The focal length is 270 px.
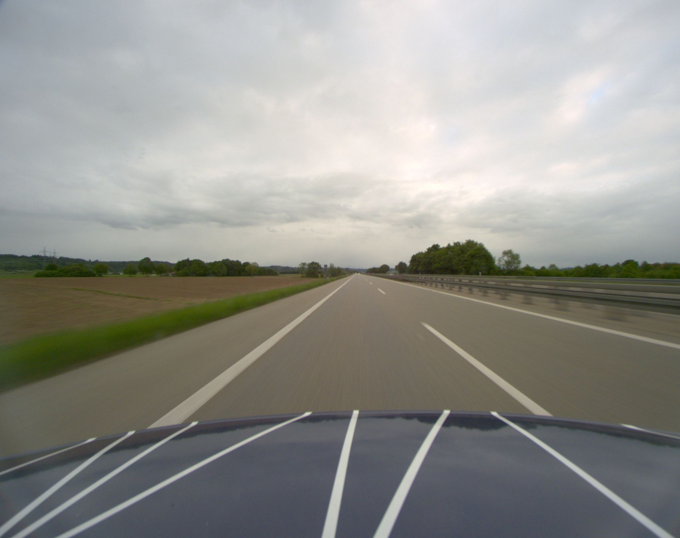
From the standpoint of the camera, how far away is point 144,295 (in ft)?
146

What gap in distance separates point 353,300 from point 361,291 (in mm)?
7866

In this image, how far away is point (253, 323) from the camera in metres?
9.68

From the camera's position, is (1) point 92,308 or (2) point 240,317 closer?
(2) point 240,317

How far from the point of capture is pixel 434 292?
19.7 meters

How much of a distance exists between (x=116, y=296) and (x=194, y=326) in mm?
44816

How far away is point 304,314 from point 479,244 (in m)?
70.3

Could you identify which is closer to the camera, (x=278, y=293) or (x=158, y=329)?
(x=158, y=329)

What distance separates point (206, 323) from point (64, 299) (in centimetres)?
4205

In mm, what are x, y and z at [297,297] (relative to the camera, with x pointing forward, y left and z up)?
(19514, 2993, -2058)

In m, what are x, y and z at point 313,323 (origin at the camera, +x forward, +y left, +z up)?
(9.08, 0.84, -1.86)

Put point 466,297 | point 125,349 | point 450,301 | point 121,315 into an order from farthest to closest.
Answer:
point 121,315, point 466,297, point 450,301, point 125,349

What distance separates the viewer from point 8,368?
15.5 ft

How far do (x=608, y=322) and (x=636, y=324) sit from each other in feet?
2.17

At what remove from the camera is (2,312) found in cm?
2607

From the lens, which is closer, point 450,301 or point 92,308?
point 450,301

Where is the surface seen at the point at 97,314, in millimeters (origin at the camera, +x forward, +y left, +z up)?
(24653, 20843, -3950)

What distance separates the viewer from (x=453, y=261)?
7655cm

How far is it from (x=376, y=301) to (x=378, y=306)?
2.53 metres

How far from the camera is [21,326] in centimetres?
1942

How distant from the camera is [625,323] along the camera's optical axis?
24.7ft

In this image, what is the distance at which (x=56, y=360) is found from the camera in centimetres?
526

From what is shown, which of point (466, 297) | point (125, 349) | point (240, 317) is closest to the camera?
point (125, 349)
